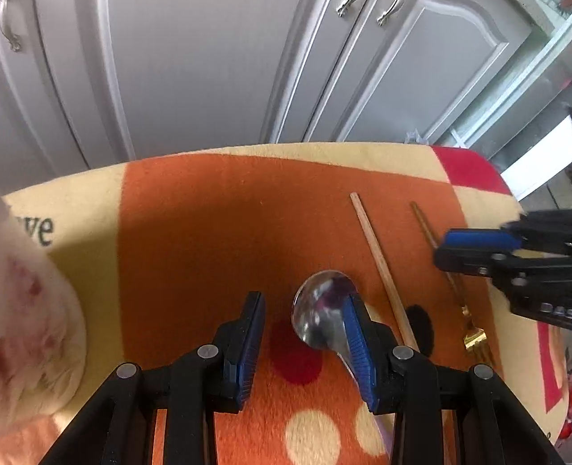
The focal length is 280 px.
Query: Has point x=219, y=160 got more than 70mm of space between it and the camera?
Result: yep
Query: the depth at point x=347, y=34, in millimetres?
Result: approximately 336mm
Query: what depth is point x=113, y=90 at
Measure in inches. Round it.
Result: approximately 12in
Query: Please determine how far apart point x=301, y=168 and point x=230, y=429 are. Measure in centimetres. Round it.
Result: approximately 16cm
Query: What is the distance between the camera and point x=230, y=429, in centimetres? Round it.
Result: approximately 11cm
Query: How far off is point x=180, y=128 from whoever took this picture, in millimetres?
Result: approximately 428mm
